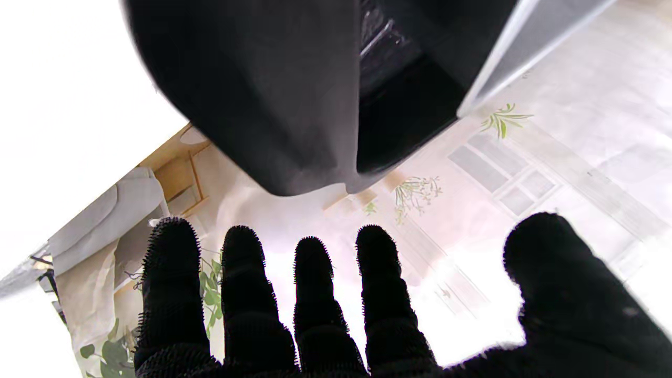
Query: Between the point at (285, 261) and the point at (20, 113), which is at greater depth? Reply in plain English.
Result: Between the point at (285, 261) and the point at (20, 113), the one lying at greater depth is the point at (285, 261).
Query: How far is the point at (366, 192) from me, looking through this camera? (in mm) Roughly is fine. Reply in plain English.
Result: The point at (366, 192) has a depth from the camera of 539 millimetres.
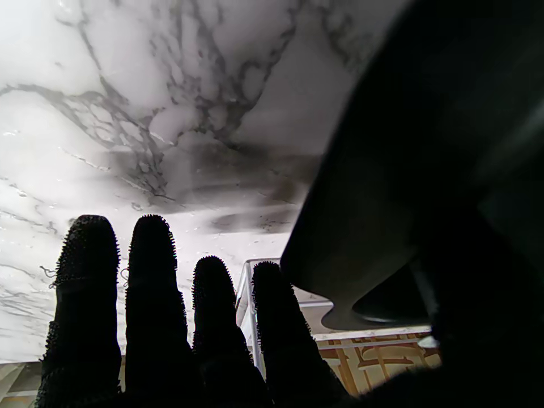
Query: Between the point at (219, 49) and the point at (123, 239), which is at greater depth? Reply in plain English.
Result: Between the point at (219, 49) and the point at (123, 239), the one lying at greater depth is the point at (123, 239).
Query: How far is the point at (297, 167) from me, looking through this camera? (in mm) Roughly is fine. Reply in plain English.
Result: The point at (297, 167) has a depth from the camera of 143 millimetres.
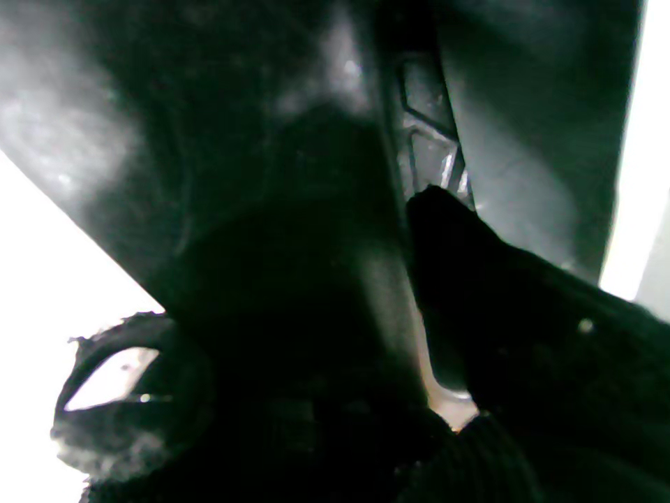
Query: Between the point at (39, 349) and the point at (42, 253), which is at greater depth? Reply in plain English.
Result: Between the point at (39, 349) and the point at (42, 253), the one lying at greater depth is the point at (39, 349).
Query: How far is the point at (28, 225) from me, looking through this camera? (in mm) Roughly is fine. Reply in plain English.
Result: The point at (28, 225) has a depth from the camera of 128 millimetres.
